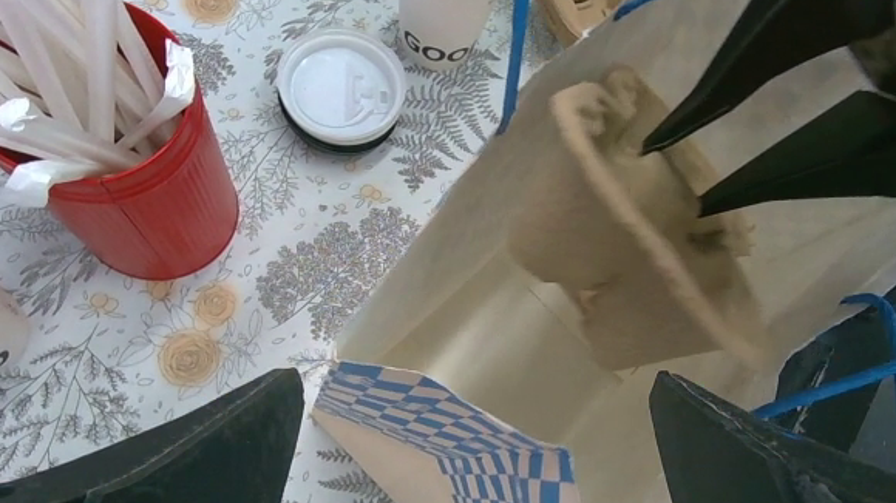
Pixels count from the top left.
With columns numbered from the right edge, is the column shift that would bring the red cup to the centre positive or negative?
Negative.
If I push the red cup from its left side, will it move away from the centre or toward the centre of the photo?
Toward the centre.
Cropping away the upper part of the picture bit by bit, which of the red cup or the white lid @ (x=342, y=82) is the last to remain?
The red cup.
